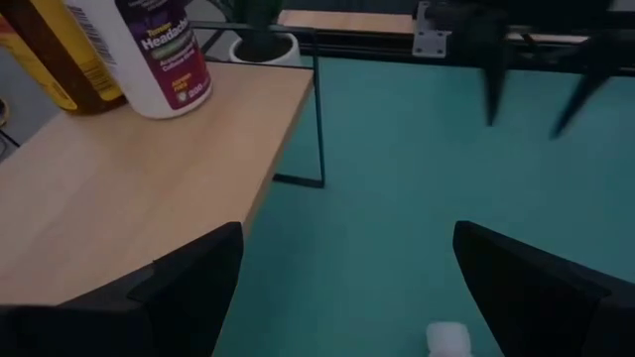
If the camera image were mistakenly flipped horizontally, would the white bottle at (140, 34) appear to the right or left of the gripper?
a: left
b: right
b
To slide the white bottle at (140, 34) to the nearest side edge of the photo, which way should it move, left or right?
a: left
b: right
a
